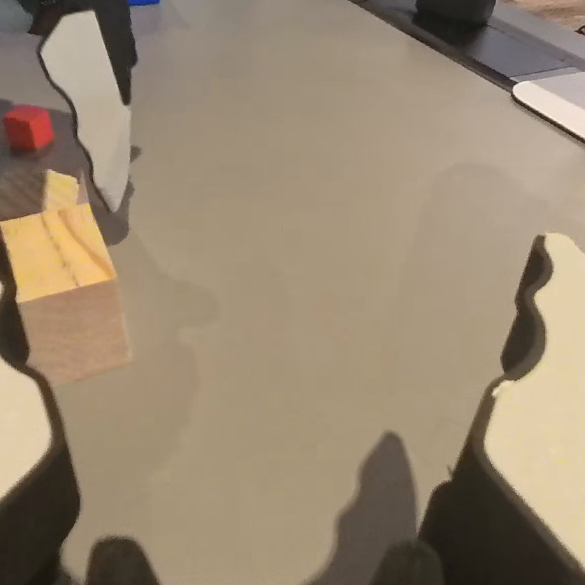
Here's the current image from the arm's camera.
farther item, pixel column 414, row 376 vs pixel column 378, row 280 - Pixel column 378, row 280.
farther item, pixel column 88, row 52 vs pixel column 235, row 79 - Pixel column 235, row 79.
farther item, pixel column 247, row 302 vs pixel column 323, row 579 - Pixel column 247, row 302.
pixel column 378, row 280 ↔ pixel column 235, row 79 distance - 0.255 m.
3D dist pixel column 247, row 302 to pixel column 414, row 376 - 0.083 m.
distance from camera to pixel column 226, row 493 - 0.203 m.
